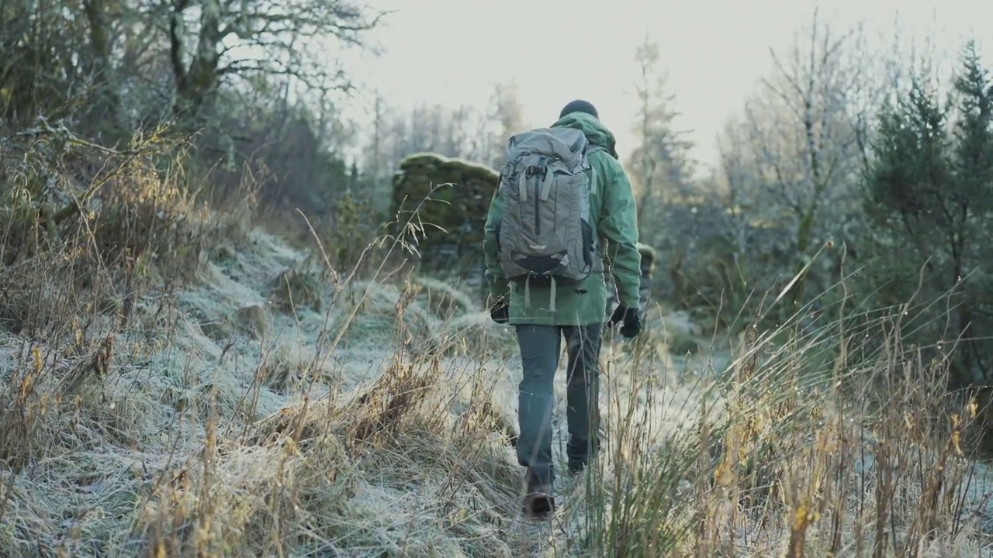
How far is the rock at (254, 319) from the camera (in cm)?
512.1
